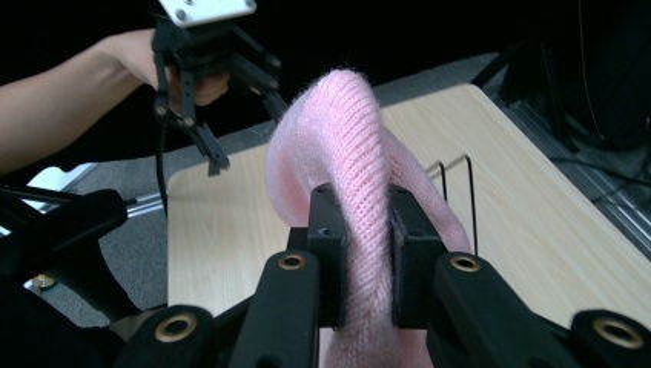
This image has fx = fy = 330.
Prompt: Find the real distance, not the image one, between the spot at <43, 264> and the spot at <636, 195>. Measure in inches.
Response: The distance is about 66.9 in.

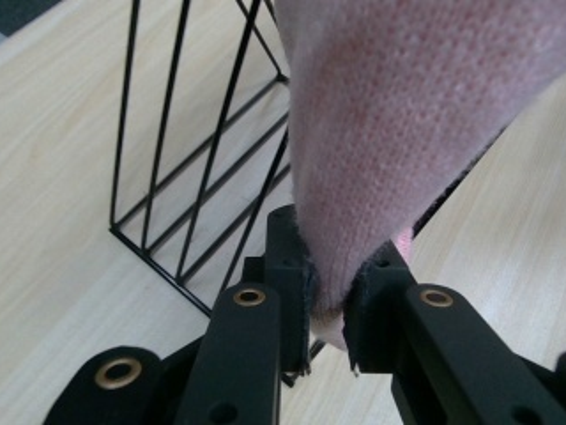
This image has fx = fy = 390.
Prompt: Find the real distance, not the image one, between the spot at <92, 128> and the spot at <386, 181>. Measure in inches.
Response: The distance is about 11.9 in.

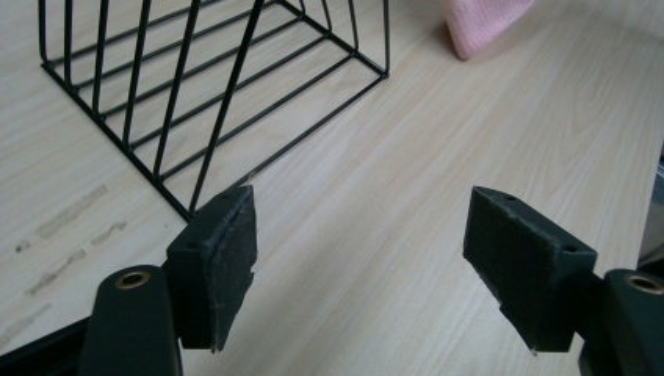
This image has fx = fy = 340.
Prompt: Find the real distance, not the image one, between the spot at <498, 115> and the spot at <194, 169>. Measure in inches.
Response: The distance is about 9.5 in.

